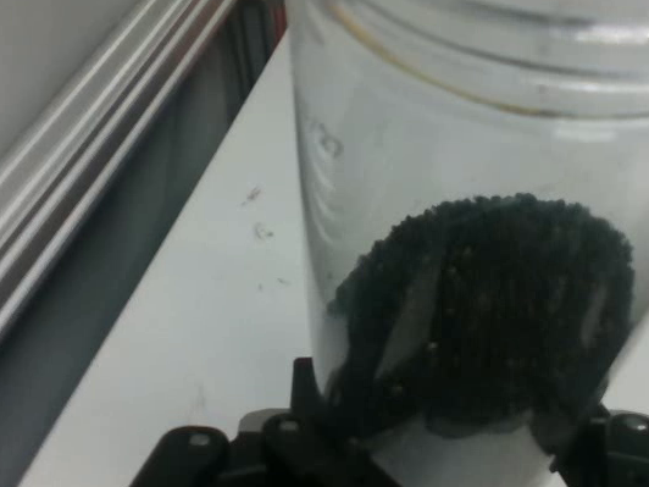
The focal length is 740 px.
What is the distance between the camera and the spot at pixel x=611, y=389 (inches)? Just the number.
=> 14.2
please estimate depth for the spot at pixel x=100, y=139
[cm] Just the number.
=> 63.9
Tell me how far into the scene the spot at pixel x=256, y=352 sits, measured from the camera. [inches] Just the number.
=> 15.4
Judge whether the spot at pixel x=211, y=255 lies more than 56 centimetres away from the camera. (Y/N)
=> N
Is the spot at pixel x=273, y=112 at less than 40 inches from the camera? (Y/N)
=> Y
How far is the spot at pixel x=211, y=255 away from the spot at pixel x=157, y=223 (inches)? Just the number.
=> 16.2
